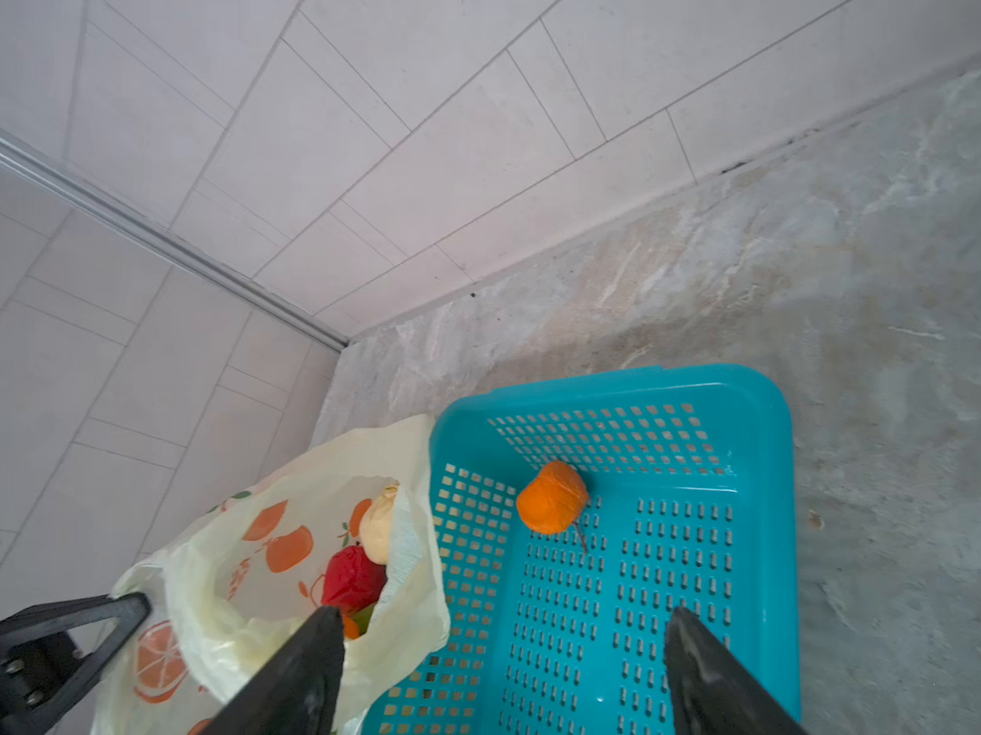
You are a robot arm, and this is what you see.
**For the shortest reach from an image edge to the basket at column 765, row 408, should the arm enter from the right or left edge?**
right

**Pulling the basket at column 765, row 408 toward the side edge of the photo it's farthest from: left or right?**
left

